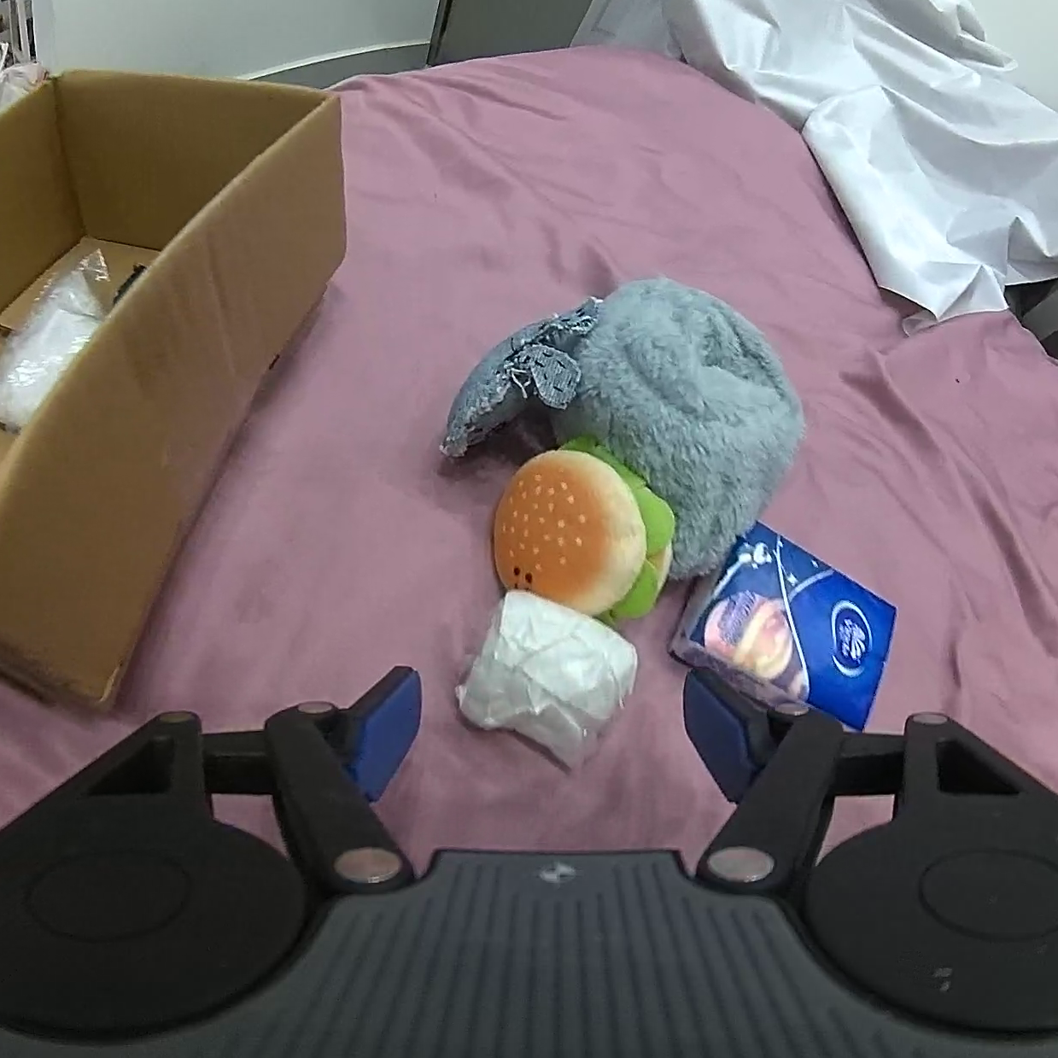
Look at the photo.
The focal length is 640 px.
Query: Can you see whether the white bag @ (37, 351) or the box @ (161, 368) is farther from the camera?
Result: My answer is the white bag.
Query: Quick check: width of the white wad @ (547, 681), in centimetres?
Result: About 3.8 cm, judging by the image.
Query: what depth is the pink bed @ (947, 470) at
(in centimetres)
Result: Around 27.9 cm.
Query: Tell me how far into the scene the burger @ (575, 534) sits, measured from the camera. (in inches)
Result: Somewhere near 6.7 in.
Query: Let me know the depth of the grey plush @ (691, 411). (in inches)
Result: That's 6.7 in.
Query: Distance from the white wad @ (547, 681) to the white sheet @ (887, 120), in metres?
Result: Straight line: 0.624 m.
